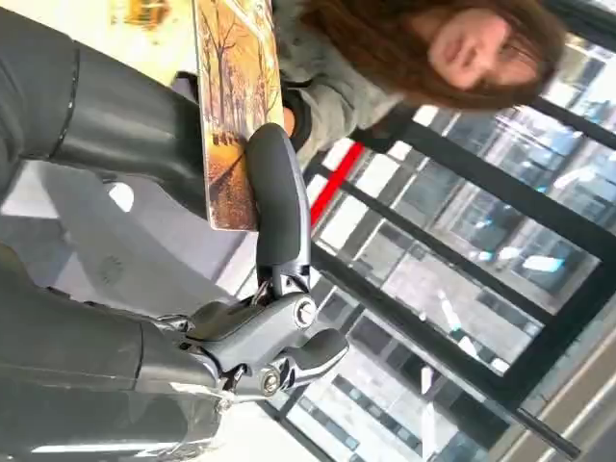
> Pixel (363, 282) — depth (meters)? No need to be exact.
3.43 meters
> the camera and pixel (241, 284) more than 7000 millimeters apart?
No
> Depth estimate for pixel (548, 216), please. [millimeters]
3006 millimeters
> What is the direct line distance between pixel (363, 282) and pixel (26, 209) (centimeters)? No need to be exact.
253 centimeters
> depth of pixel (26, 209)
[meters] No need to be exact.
1.44 meters
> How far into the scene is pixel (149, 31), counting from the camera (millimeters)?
593 millimeters
